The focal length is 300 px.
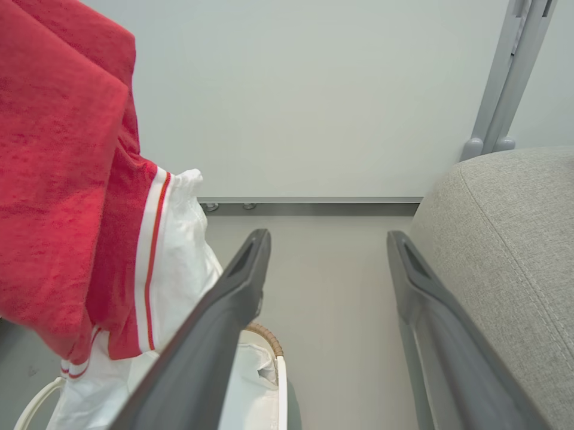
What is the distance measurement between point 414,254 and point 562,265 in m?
0.22

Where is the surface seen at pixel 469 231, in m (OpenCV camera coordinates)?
(0.193, 0.018, 0.292)

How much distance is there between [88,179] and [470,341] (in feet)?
0.60

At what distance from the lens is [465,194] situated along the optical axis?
12.66 inches

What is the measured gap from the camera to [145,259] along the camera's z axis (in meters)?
0.20

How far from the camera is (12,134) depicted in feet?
0.46

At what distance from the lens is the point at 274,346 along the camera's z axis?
38.8cm

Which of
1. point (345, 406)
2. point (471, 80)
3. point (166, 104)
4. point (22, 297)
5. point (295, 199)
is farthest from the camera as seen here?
point (295, 199)

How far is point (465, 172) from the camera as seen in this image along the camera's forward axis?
34.8 cm

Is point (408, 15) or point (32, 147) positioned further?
point (408, 15)

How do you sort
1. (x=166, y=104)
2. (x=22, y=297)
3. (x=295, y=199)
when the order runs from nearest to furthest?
1. (x=22, y=297)
2. (x=166, y=104)
3. (x=295, y=199)

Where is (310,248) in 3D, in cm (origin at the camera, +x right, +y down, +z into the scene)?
(5.8, 8.4, 72.1)

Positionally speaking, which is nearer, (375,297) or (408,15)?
(408,15)

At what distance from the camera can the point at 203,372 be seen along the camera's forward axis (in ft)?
0.21

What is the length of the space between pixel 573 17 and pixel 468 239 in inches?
19.65

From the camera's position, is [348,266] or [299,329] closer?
[299,329]

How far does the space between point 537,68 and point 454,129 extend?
177mm

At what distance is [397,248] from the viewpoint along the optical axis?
9.2 cm

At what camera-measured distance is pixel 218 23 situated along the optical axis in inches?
21.01

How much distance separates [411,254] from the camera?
90 mm

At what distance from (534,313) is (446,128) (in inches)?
19.29

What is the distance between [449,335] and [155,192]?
0.628 feet

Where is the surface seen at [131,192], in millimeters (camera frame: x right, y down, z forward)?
(-99, -14, 198)
